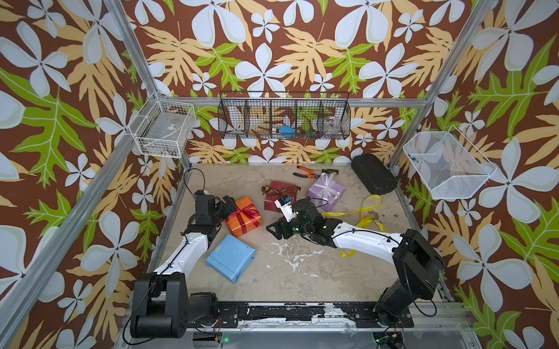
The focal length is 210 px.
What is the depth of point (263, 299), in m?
0.80
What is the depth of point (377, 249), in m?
0.51
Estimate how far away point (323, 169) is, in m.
1.19
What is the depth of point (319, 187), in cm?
102.4
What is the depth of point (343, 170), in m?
1.21
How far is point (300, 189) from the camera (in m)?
1.05
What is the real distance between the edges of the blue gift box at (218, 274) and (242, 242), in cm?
14.4
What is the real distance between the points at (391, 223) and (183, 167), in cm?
114.5
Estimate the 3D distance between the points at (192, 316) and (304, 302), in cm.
41.3
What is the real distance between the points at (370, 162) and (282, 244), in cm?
66.1
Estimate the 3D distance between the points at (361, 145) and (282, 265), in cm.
76.3
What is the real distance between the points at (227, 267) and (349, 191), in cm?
70.1
